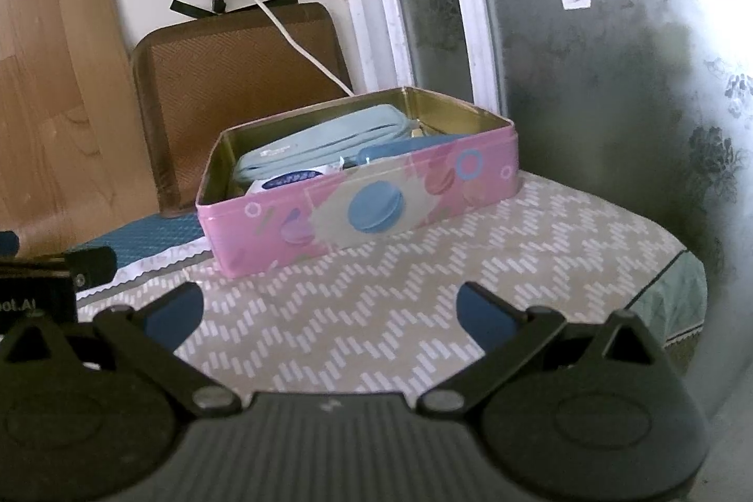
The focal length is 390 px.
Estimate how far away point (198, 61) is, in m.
0.530
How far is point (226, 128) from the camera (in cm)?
57.8
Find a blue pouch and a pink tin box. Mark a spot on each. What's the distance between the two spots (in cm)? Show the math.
Blue pouch: at (340, 137), depth ≈ 43.7 cm
Pink tin box: at (284, 224), depth ≈ 29.6 cm
Difference in the image plane ≈ 10.0 cm
Depth difference = 43.7 − 29.6 = 14.1 cm
Straight-line distance = √(difference in the image plane² + depth difference²) = √(10.0² + 14.1²) = 17.3 cm
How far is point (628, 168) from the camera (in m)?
0.339
